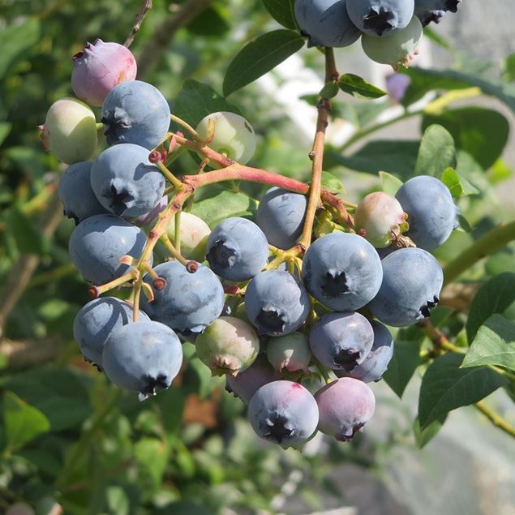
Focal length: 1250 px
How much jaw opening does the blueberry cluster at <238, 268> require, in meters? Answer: Approximately 0.08 m.
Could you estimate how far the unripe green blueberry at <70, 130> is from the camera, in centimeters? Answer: Roughly 24 cm.
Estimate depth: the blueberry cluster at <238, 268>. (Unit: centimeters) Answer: 23 cm.
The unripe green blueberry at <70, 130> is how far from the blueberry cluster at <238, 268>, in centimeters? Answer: About 4 cm.
